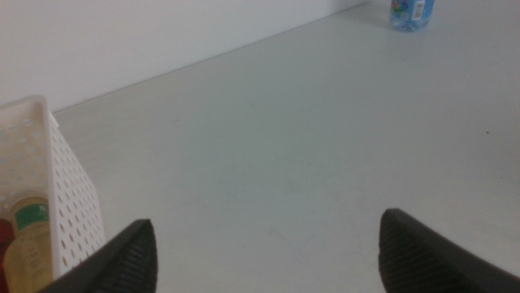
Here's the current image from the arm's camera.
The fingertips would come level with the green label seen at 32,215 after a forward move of 9 in.
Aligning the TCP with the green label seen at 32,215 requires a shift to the left.
